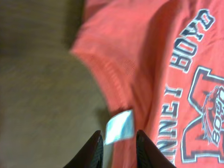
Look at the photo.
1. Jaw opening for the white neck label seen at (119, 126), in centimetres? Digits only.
3.3
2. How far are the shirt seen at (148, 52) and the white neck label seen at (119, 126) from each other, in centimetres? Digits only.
9.2
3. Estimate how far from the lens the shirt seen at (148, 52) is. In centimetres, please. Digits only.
17.9
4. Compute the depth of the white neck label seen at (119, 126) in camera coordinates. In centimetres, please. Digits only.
16.8
